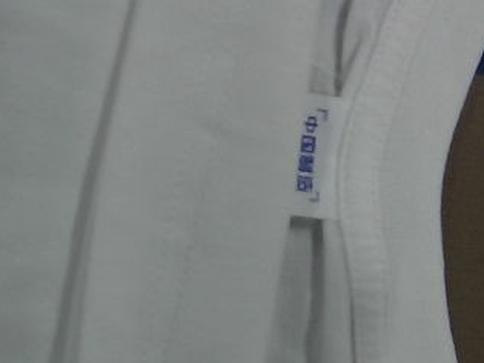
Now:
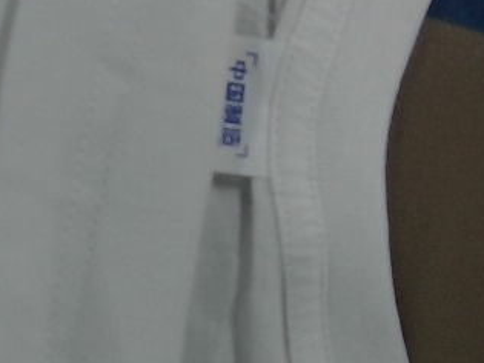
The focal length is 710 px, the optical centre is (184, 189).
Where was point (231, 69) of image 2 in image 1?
[304, 124]
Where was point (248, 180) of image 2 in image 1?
[319, 222]
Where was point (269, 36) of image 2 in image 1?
[337, 94]
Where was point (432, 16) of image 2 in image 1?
[482, 73]
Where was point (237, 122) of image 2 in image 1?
[309, 170]
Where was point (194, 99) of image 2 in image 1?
[273, 152]
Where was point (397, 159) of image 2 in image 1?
[450, 201]
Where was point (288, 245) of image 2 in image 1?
[355, 280]
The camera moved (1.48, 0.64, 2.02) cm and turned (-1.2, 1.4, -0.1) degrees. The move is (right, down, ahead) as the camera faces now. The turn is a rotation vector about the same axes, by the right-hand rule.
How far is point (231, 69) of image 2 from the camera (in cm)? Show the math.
In image 1: (304, 124)
Lens distortion: small
With the camera's turn undone = (304, 124) rotated by (1.2, -1.4, 0.1) degrees = (287, 109)
Shift in x = 287 - 231 = 56 px
Pixels from centre = 287 - 184 = 103 px
Depth = (focal length · move right - pixels from centre · move ahead) / shift = (710 · 1.48 - 103 · 2.02) / 56 = (1050.8 - 208.06) / 56 = 842.74 / 56 = 15.0 cm
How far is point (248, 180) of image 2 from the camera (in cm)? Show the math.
In image 1: (319, 222)
Lens distortion: small
With the camera's turn undone = (319, 222) rotated by (1.2, -1.4, 0.1) degrees = (301, 207)
Shift in x = 301 - 248 = 53 px
Pixels from centre = 301 - 184 = 117 px
Depth = (focal length · move right - pixels from centre · move ahead) / shift = (710 · 1.48 - 117 · 2.02) / 53 = (1050.8 - 236.34) / 53 = 814.46 / 53 = 15.4 cm
